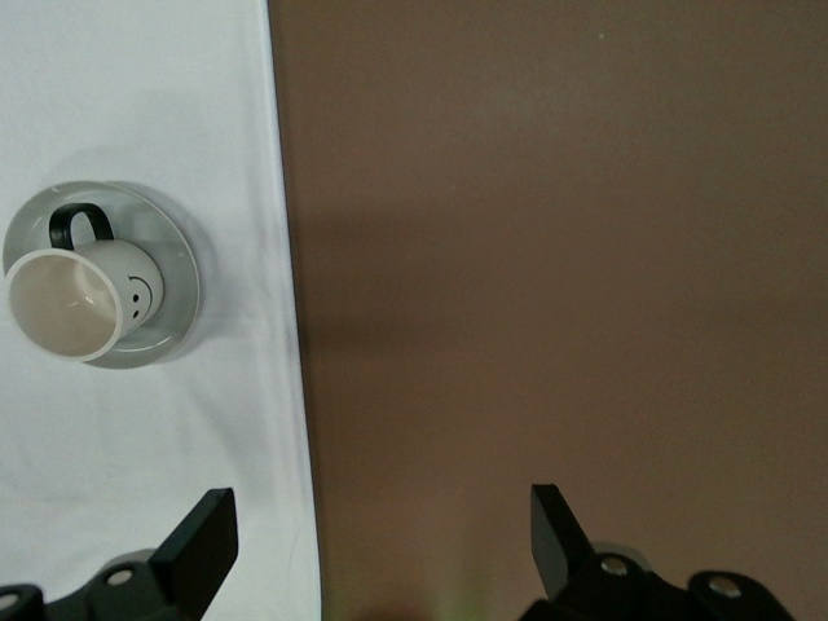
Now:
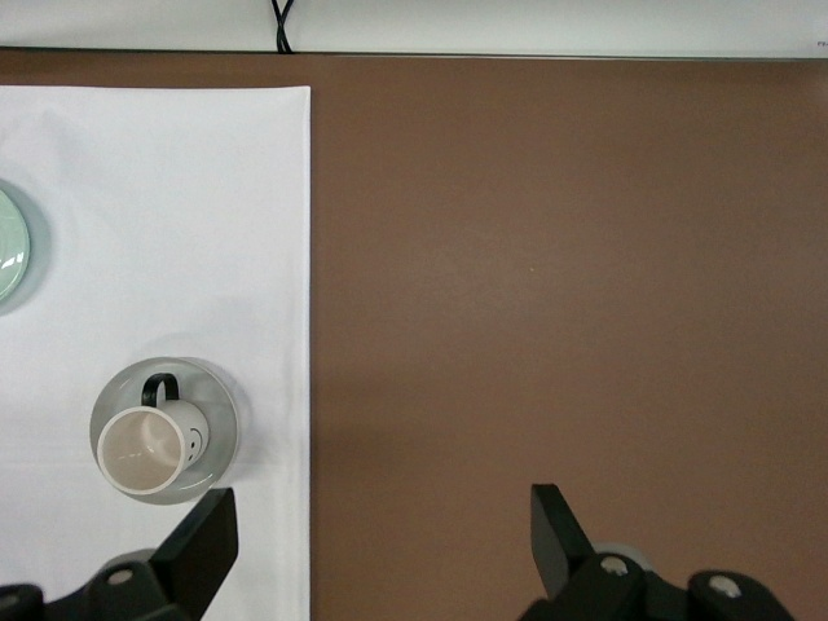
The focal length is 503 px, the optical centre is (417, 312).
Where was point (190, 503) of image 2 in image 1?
[155, 366]
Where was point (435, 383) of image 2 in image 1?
[456, 210]
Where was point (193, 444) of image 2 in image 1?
[136, 298]
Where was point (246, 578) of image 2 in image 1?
[234, 446]
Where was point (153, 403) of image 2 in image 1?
[68, 244]
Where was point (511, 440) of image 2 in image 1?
[556, 285]
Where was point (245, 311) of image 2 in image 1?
[185, 111]
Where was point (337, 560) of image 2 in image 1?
[338, 426]
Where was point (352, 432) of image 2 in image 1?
[348, 277]
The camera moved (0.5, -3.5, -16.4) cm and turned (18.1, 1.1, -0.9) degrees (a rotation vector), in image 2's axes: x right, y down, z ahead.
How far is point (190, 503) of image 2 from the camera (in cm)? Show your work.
In image 1: (155, 366)
Lens distortion: small
Corrected for the turn = (155, 366) rotated by (-18.1, -1.1, 0.9) degrees = (116, 535)
Parallax in x = 116 − 190 = -74 px
Pixels from centre = 116 − 417 = -301 px
Depth = (focal length × move right − pixels from centre × move ahead) / parallax = (503 × 0.5 − (-301) × (-16.4)) / (-74) = (251.5 − 4936.4) / (-74) = -4684.9 / (-74) = 63.3 cm
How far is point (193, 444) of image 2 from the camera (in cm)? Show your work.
In image 1: (136, 298)
Lens distortion: small
Corrected for the turn = (136, 298) rotated by (-18.1, -1.1, 0.9) degrees = (110, 457)
Parallax in x = 110 − 193 = -83 px
Pixels from centre = 110 − 417 = -307 px
Depth = (focal length × move right − pixels from centre × move ahead) / parallax = (503 × 0.5 − (-307) × (-16.4)) / (-83) = (251.5 − 5034.8) / (-83) = -4783.3 / (-83) = 57.6 cm
